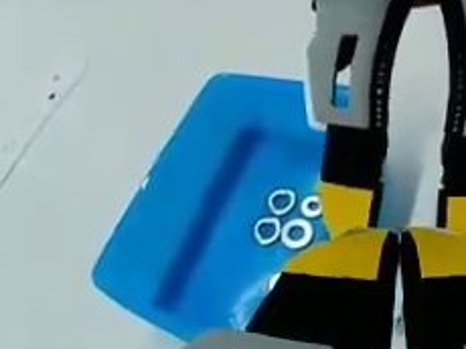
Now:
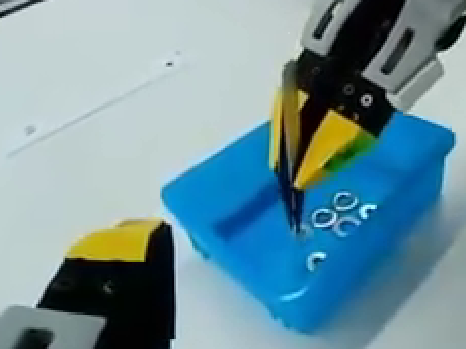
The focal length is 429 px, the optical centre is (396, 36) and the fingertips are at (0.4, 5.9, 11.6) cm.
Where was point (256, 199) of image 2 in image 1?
[191, 235]
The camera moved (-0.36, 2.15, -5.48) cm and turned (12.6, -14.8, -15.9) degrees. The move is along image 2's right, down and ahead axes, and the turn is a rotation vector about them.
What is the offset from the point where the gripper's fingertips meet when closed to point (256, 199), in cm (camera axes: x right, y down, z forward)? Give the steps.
In image 1: (191, 235)
Lens distortion: significant, but it mostly cancels in the depth
Without the rotation = (191, 235) rotated by (-12.6, 14.8, 15.9) degrees = (240, 281)
Parallax in y = 281 - 199 = 82 px
Pixels from centre = 281 - 36 = 245 px
Depth = (focal length * move down - pixels from centre * move ahead) / parallax = (429 * 2.15 - 245 * (-5.48)) / 82 = (922.35 - (-1342.6)) / 82 = 2264.95 / 82 = 27.6 cm
Right of the camera: about -9.9 cm
Down from the camera: about 11.5 cm
Offset = (right, down, depth) - fingertips = (-9.9, 11.5, 27.6) - (0.4, 5.9, 11.6) = (-10.3, 5.6, 16.0) cm
Between the fingers? no
